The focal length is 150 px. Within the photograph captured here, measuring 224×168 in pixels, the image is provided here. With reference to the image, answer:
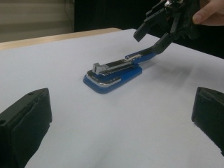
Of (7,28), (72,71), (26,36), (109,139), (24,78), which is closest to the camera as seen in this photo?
(109,139)

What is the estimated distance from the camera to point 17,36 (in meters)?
1.325

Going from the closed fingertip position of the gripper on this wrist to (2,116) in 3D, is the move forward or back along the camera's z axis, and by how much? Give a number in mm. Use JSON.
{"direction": "back", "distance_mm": 54}

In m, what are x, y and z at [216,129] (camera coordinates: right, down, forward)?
(0.053, 0.023, 0.078)

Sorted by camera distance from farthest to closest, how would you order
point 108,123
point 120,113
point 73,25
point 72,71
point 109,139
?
point 73,25 → point 72,71 → point 120,113 → point 108,123 → point 109,139

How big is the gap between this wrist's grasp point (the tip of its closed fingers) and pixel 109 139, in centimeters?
9.5

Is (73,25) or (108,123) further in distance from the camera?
(73,25)

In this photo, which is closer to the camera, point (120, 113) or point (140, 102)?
point (120, 113)

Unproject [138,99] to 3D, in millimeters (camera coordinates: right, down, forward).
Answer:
(45, 26, 264)

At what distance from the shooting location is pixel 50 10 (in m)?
1.424

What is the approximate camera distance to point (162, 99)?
274 mm

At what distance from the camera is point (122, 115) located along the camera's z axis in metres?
0.224

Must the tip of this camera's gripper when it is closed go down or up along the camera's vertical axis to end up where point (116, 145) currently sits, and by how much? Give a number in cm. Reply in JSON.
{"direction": "down", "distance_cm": 6.6}

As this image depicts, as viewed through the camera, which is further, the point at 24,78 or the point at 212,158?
the point at 24,78

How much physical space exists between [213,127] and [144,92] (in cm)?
20.6

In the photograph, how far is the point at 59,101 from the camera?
22.6 cm

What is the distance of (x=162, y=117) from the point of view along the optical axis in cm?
23.6

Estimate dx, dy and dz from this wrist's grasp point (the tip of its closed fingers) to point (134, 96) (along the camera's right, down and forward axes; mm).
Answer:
(34, 15, 154)

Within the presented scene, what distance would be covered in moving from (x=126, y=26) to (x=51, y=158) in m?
1.067

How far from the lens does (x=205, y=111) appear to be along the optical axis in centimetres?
8.5

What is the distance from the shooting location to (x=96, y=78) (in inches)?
10.31

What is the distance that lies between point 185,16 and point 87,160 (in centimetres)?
29.2

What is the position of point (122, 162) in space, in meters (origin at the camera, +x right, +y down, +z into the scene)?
(0.012, 0.085, 0.166)

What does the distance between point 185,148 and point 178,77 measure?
19.7cm

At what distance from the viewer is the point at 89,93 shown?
0.253 m

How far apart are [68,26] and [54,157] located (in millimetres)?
1693

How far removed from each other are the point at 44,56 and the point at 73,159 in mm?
247
